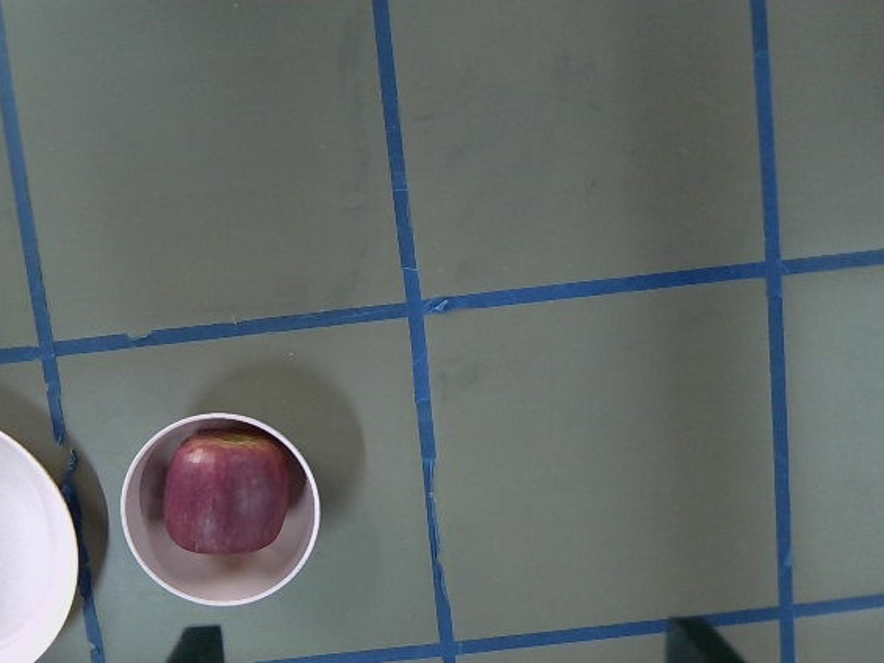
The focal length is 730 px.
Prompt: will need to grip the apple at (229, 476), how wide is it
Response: approximately 74 mm

